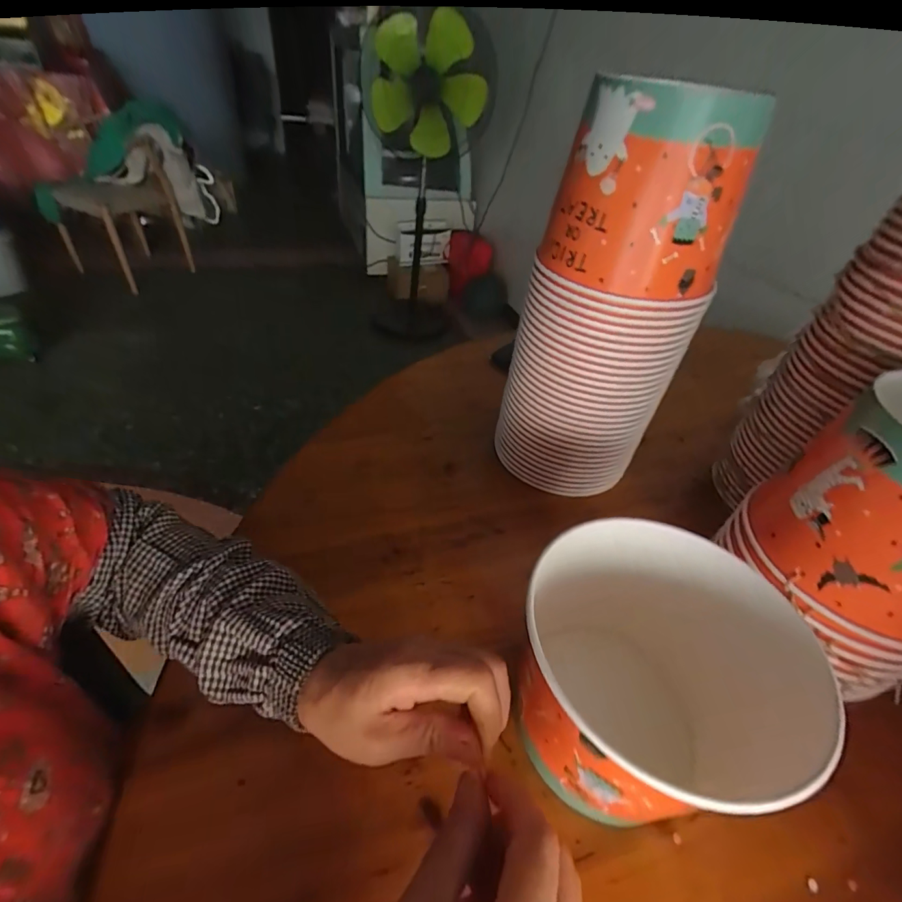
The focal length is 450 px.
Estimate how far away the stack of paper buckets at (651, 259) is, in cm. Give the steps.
Opposite edges: (686, 80), (550, 494)
Real span ≈ 42.5 cm
Span in pixels = √((686 - 550)² + (494 - 80)²) = 436 px
Depth = focal length · real span / span in pixels = 450 · 42.5 / 436 = 43.9 cm
